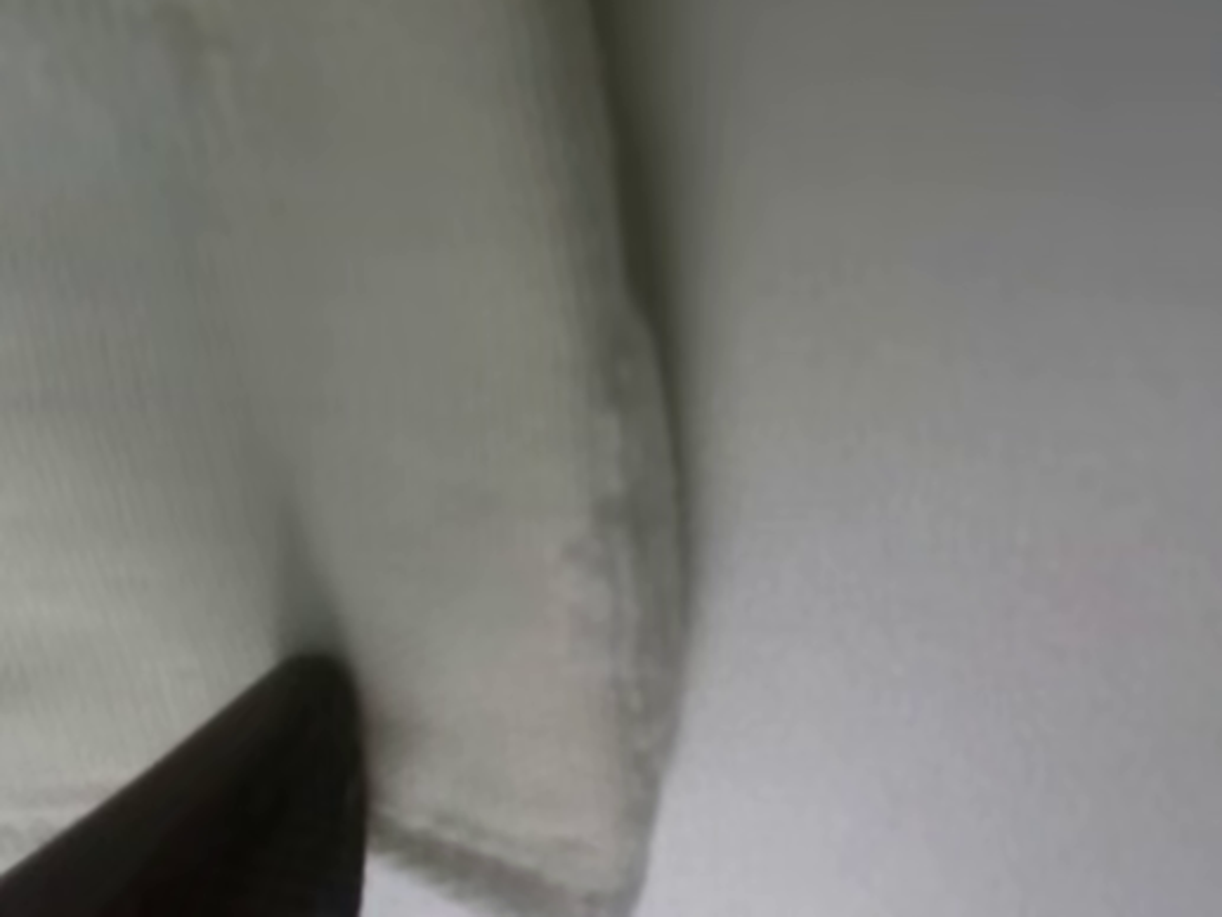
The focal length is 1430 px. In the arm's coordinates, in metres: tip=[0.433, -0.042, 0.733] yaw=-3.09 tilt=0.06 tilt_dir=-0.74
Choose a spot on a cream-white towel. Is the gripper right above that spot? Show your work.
Cream-white towel: at (310, 376)
Going straight down, the gripper lands at: (808, 709)
Error right in the image ≈ -0.037 m
Error up in the image ≈ 0.033 m
Image right, in the arm's axes = (cos(yaw), sin(yaw)) = (cos(-3.09), sin(-3.09)) = (-0.999, -0.052)
Image up, in the arm's axes = (-sin(yaw), cos(yaw)) = (0.052, -0.999)
Move = error right * image right + error up * image up = -0.037 * (-0.999, -0.052) + 0.033 * (0.052, -0.999) = (0.039, -0.031) m
New position = tip + move = (0.433, -0.042) + (0.039, -0.031) = (0.472, -0.073) m
Distance to move = sqrt(0.039^2 + (-0.031)^2) = 0.050 m
Lined up (within 0.02 m)? 0.050 >= 0.02, so no
